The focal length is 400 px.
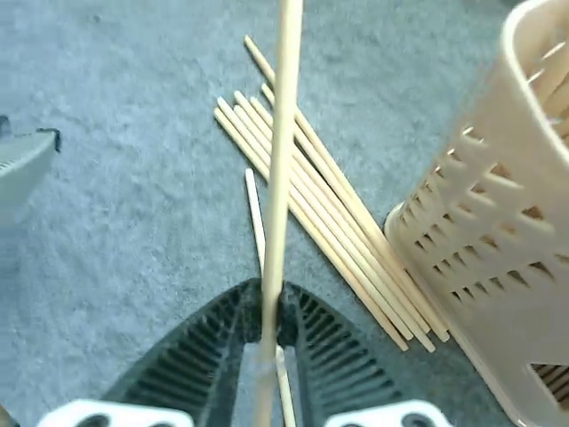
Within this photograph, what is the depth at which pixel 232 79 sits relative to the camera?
28.3 cm

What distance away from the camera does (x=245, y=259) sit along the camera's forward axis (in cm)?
24.4

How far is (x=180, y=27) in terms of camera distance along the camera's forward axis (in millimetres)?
297

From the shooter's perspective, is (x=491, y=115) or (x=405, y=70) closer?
(x=491, y=115)

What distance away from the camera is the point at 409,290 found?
23.2cm

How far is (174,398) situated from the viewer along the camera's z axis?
0.080m

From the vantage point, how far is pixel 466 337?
0.224 metres

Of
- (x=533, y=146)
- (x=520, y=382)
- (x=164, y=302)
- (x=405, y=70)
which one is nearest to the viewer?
(x=533, y=146)

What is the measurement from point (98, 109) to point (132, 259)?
0.110 metres

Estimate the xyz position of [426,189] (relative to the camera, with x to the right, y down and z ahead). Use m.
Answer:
(0.059, -0.011, 0.179)

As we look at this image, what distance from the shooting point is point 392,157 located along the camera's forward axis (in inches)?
10.44

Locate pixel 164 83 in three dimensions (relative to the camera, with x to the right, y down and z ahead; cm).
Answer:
(-9.2, -9.2, 28.3)

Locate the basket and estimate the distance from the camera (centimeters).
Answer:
(507, 223), 13.7 centimeters

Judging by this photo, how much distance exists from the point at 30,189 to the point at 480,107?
210 millimetres

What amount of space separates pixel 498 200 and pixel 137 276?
0.654 ft

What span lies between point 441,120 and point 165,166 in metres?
0.187

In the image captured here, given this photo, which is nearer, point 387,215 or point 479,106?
point 479,106

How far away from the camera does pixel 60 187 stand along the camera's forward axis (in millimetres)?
260
